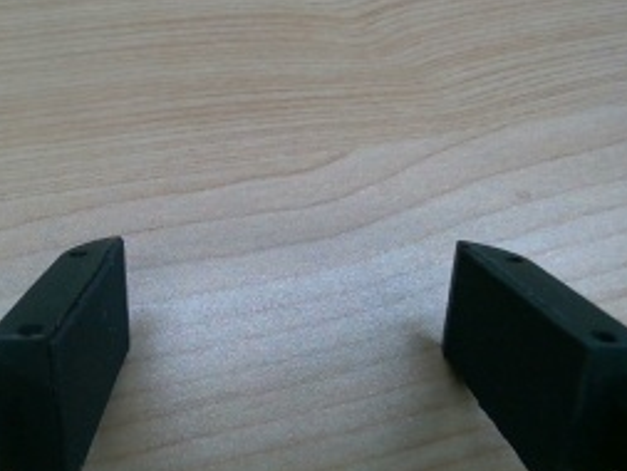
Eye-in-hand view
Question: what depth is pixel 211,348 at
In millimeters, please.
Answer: About 107 millimeters.

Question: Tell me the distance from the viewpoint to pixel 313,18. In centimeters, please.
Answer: About 16 centimeters.

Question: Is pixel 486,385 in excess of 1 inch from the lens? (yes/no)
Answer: Yes.

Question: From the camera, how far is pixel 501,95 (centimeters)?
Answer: About 15 centimeters.

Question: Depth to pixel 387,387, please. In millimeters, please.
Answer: About 107 millimeters.

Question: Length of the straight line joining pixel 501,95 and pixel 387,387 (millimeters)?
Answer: About 88 millimeters.

